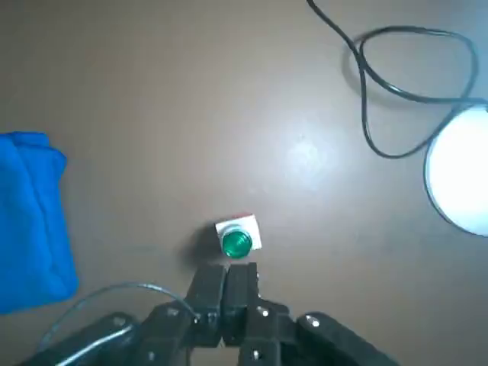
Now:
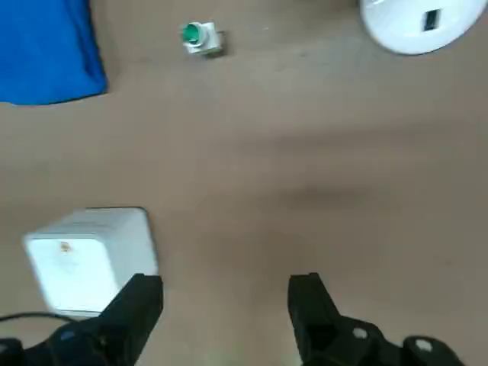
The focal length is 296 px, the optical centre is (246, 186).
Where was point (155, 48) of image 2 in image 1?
[160, 232]
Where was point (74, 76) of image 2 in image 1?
[30, 281]
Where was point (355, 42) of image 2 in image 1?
[423, 222]
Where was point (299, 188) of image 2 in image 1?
out of view
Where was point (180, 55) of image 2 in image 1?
[196, 240]
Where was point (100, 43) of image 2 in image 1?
[76, 225]
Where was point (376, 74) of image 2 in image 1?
[451, 257]
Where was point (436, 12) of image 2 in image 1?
out of view
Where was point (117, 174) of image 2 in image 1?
out of view
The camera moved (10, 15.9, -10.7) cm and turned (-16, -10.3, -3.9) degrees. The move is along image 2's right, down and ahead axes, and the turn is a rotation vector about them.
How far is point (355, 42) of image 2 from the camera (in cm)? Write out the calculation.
In image 1: (423, 222)
Lens distortion: small
With the camera's turn undone = (423, 222) rotated by (16, 10.3, 3.9) degrees = (504, 154)
Parallax in x = 504 − 355 = 149 px
Pixels from centre = 504 − 246 = 258 px
Depth = (focal length × move right − pixels from centre × move ahead) / parallax = (296 × 10 − 258 × (-10.7)) / 149 = (2960 − (-2760.6)) / 149 = 5720.6 / 149 = 38.4 cm
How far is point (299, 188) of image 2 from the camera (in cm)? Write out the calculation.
In image 1: out of view, so can't triangulate
Depth ≈ 46.0 cm
